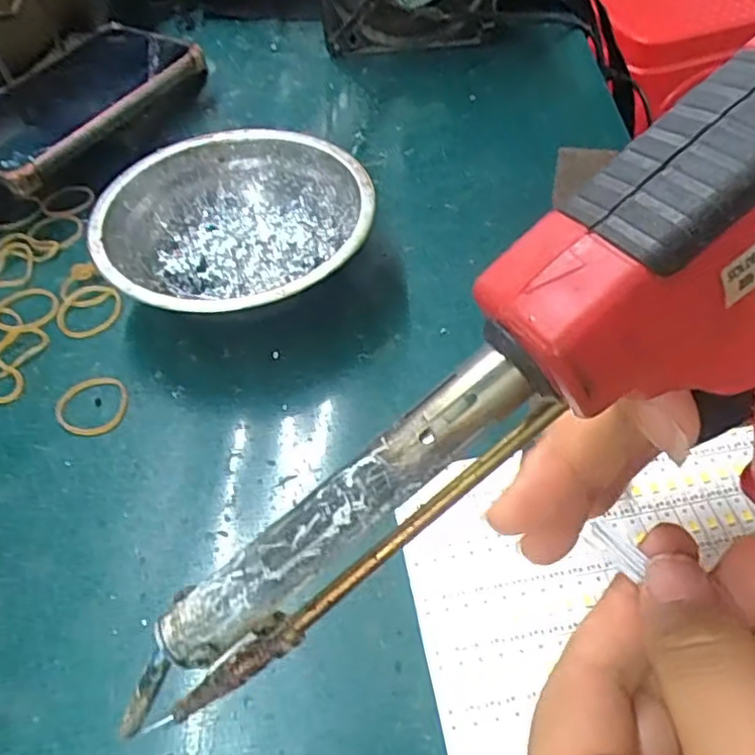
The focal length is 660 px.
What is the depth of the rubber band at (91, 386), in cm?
28.3
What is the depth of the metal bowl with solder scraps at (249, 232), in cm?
31.6
